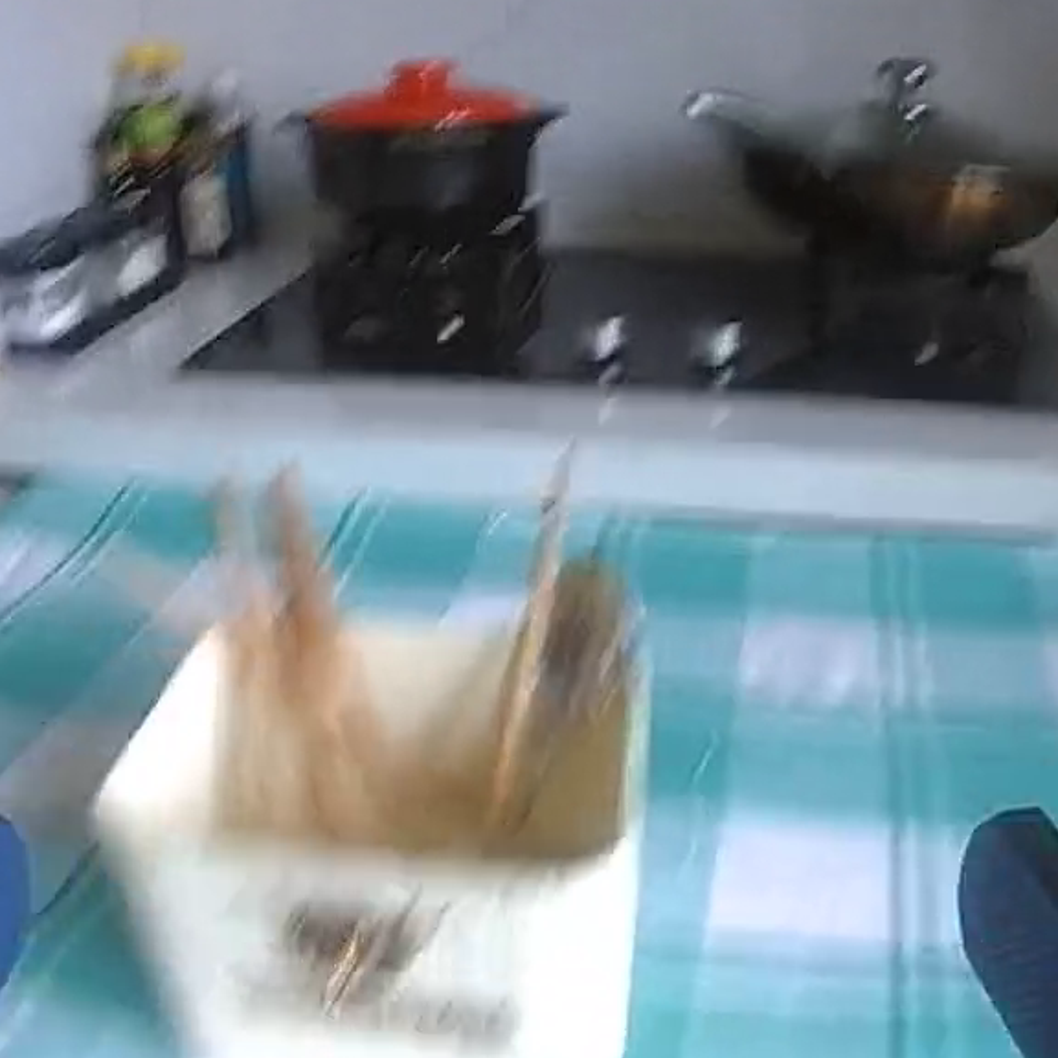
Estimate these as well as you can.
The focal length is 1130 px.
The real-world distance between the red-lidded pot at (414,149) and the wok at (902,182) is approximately 15.9 inches.
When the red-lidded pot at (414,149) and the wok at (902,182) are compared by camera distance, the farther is the red-lidded pot.
